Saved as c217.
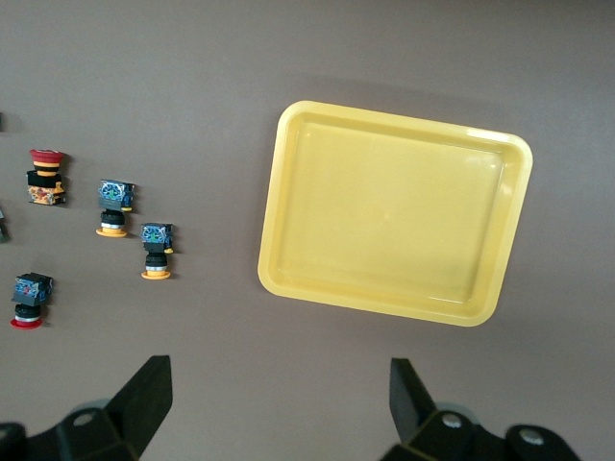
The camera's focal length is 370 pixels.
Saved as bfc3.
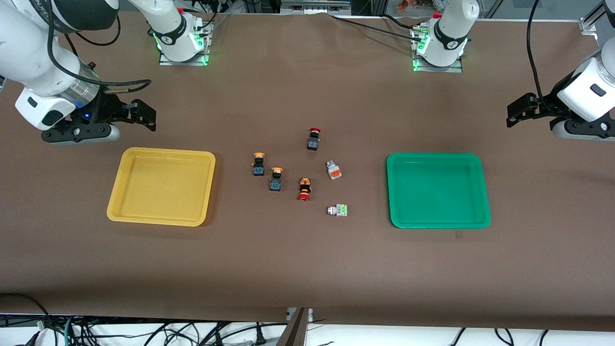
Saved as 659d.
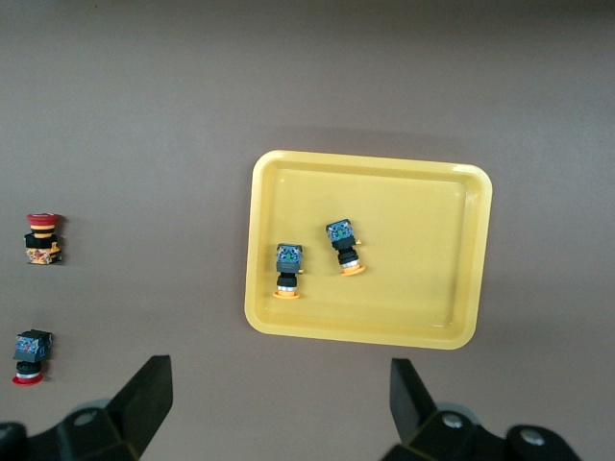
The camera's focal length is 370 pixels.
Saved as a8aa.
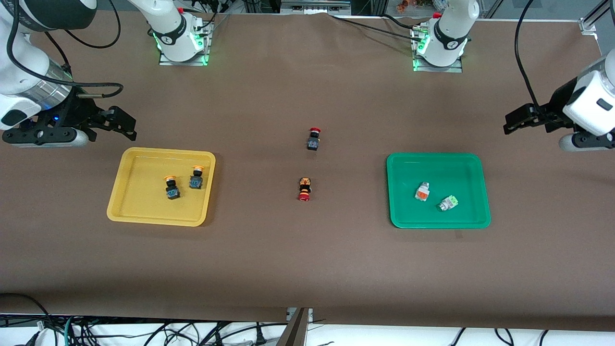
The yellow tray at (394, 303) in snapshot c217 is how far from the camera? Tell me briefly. Estimated at 52.6 cm.
